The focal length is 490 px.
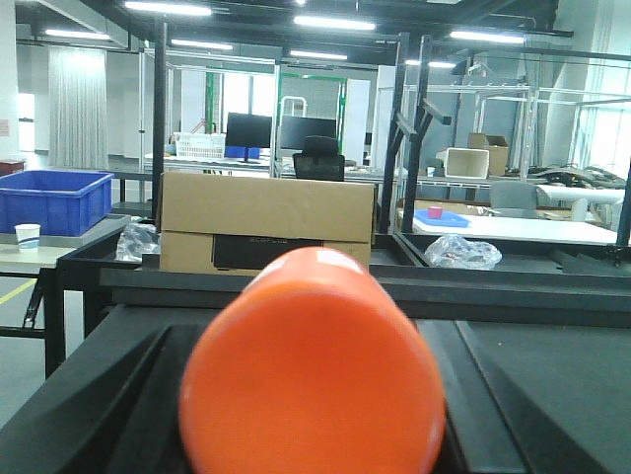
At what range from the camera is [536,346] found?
99.7 cm

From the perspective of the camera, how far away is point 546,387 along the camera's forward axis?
0.824 metres

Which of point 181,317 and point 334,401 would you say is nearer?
point 334,401

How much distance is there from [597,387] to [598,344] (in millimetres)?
218

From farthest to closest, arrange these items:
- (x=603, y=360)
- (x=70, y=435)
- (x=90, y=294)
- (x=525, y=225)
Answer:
(x=525, y=225) > (x=90, y=294) > (x=603, y=360) > (x=70, y=435)

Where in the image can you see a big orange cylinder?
(311, 366)

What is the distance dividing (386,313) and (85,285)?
1122 millimetres

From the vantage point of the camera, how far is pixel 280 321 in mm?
81

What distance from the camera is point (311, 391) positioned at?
0.079 metres

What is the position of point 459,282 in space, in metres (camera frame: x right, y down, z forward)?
(0.380, 0.164, 1.188)

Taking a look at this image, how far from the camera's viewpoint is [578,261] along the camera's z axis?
187.1 cm

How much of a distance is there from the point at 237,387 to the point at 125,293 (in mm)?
1013

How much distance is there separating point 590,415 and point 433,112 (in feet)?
3.652

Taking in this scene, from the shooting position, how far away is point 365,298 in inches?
3.25

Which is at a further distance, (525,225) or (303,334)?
(525,225)

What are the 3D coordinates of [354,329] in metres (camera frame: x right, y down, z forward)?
(0.008, 0.019, 0.080)

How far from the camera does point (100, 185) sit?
1.741 metres

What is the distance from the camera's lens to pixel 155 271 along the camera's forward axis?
1018 mm
